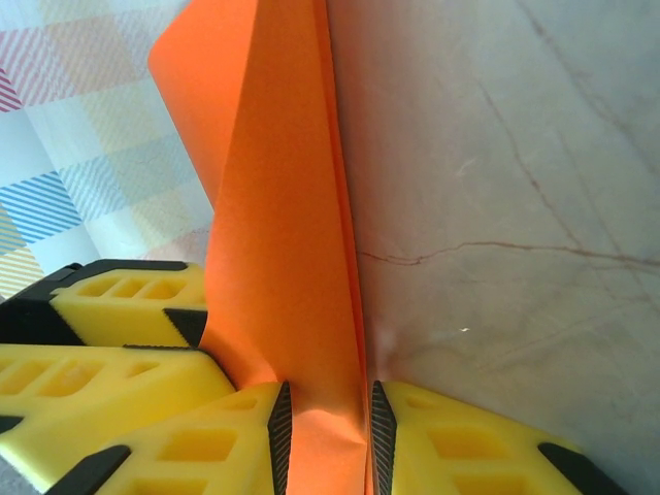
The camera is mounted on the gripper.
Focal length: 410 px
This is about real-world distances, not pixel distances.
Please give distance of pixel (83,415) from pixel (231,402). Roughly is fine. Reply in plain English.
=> As the crow flies, pixel (83,415) to pixel (231,402) is 3 cm.
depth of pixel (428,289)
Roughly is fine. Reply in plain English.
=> The distance between the lens and pixel (428,289) is 7 cm.
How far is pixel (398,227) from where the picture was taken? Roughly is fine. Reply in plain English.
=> Pixel (398,227) lies at roughly 7 cm from the camera.
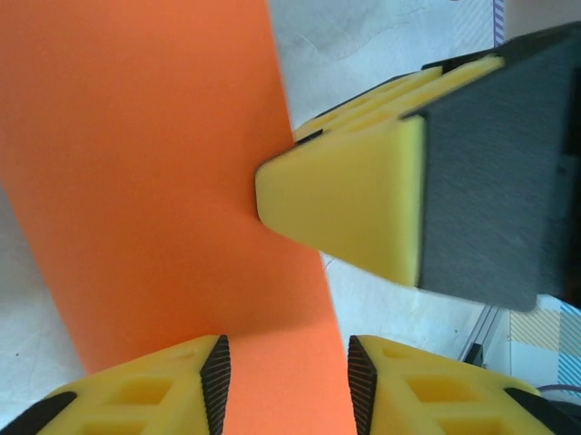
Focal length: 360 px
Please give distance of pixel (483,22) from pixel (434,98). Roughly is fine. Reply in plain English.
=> As the crow flies, pixel (483,22) to pixel (434,98) is 47 cm.
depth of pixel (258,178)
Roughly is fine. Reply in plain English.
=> The distance between the lens and pixel (258,178) is 9 cm.
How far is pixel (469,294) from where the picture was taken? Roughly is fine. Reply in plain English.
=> Pixel (469,294) lies at roughly 7 cm from the camera.
